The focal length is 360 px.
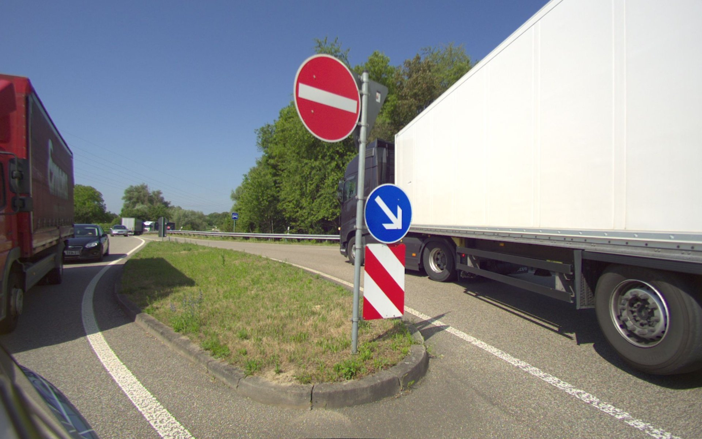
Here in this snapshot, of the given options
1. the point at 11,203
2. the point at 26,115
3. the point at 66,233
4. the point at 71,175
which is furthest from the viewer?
the point at 71,175

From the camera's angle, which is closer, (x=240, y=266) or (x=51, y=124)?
(x=51, y=124)

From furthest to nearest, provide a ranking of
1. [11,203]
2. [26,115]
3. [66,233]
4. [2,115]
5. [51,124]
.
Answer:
[66,233], [51,124], [26,115], [2,115], [11,203]

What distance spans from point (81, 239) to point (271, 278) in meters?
10.0

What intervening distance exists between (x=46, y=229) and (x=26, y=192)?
3078 mm

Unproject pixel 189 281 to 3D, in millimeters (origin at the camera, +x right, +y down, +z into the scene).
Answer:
(-3530, 1390, 8256)

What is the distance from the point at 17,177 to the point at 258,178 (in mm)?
35214

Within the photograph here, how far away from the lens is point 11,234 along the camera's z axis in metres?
5.14

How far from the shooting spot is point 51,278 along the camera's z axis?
346 inches

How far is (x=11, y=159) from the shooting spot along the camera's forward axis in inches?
209

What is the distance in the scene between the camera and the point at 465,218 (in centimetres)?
691

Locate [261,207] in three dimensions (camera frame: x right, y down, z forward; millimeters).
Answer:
(-9083, -1137, 39294)

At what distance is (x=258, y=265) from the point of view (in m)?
11.1

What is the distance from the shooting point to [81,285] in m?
8.97

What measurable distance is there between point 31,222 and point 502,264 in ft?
24.2

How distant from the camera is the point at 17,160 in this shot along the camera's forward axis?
4.43 m

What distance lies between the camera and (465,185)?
688 cm

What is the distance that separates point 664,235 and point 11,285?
25.0 feet

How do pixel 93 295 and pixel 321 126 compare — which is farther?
pixel 93 295

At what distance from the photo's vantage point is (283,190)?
4112cm

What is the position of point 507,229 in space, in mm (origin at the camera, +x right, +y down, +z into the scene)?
(2499, 176, 5633)

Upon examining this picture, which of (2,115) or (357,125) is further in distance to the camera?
(2,115)

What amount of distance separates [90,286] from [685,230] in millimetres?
10676
